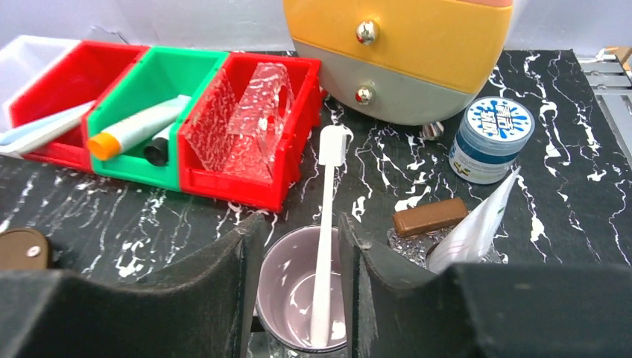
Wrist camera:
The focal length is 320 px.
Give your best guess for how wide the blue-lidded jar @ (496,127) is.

6.2 centimeters.

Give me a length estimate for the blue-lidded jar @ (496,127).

9.1 centimeters.

